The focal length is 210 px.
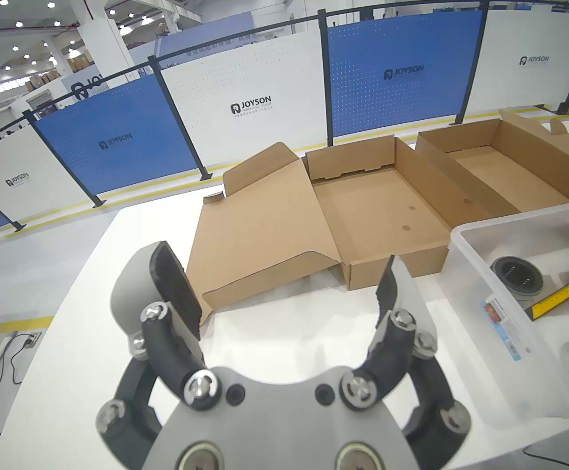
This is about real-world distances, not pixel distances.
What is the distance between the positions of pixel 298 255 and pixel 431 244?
170mm

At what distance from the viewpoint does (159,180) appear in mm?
2637

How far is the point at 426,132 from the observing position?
0.46 meters

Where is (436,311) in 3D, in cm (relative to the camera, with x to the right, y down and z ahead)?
(20.4, 8.6, 27.1)

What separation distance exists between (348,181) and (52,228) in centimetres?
358.8

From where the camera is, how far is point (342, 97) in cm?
207.6

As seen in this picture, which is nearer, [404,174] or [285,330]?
[285,330]

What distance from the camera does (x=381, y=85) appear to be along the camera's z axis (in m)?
2.01

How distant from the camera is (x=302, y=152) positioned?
2.41 m

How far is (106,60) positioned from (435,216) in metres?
2.84

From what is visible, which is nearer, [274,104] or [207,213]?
[207,213]

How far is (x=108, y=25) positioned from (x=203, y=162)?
1374mm

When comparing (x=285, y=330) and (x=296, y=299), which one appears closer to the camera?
(x=285, y=330)

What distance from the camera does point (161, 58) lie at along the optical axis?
177.7 cm

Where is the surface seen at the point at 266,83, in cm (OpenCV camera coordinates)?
(-13.9, -152.5, 195.3)

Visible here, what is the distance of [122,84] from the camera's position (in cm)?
185.2

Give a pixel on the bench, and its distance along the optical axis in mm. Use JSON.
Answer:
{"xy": [90, 289], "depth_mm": 421}

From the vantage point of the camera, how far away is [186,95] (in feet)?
6.48
